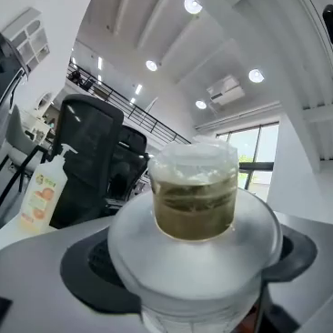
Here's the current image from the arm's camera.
the surface at <308, 73> depth estimate = 85 cm
viewer distance to the surface at <112, 90> = 536 cm
farther from camera (the surface at <164, 58> vs the surface at <113, 116>) = the surface at <164, 58>
the surface at <252, 163> distance from viewpoint = 405 cm
distance from camera to the surface at <228, 40> = 292 cm
depth to the surface at <253, 172> = 398 cm
